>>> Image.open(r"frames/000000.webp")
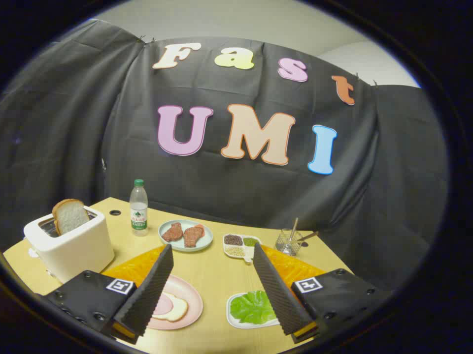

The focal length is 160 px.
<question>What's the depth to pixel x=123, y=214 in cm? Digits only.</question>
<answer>58.9</answer>
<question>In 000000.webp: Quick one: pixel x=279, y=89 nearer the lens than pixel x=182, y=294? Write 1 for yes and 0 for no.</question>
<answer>0</answer>
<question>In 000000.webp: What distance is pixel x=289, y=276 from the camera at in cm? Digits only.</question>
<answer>8.2</answer>
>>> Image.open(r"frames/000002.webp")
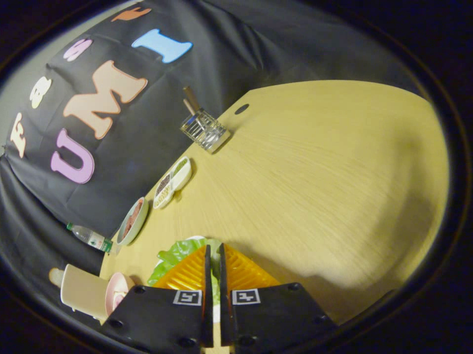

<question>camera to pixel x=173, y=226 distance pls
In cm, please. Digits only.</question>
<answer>27.6</answer>
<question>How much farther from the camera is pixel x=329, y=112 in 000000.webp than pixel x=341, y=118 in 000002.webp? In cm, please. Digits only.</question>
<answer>63.6</answer>
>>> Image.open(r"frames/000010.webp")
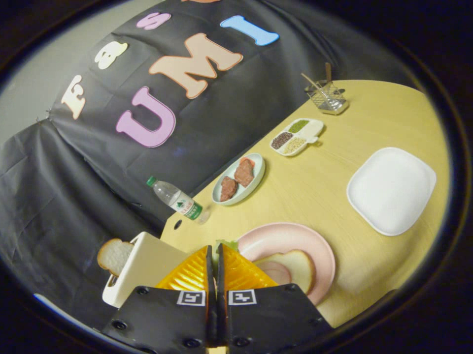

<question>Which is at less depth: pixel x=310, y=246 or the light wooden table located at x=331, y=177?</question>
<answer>pixel x=310, y=246</answer>
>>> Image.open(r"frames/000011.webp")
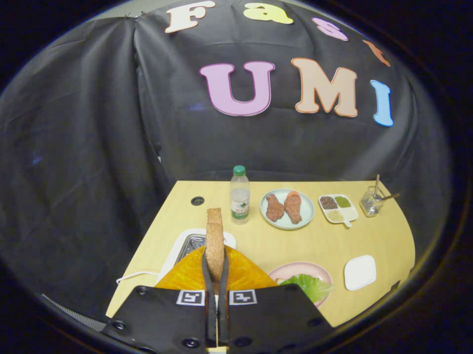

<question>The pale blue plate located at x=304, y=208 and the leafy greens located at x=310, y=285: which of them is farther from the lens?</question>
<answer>pale blue plate</answer>
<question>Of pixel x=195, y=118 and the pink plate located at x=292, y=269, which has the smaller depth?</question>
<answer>pink plate located at x=292, y=269</answer>
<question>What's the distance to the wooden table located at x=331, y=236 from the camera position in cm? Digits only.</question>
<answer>44.2</answer>
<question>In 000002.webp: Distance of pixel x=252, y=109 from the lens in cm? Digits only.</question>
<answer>41.5</answer>
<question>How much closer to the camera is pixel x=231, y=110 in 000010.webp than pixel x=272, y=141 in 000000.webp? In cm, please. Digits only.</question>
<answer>12.3</answer>
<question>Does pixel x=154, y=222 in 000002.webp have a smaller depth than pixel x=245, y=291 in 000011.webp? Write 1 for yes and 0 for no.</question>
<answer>0</answer>
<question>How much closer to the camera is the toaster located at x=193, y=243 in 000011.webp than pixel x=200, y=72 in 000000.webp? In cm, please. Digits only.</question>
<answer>43.5</answer>
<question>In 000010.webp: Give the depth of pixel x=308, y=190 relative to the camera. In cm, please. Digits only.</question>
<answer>28.7</answer>
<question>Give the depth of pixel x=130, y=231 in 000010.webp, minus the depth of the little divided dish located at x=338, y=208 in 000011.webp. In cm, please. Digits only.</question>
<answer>15.7</answer>
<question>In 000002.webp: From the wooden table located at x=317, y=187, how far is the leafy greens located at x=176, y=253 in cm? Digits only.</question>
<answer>18.3</answer>
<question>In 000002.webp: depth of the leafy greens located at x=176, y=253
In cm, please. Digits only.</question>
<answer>17.3</answer>
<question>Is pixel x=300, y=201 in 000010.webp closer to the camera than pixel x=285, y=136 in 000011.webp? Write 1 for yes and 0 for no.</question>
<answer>1</answer>
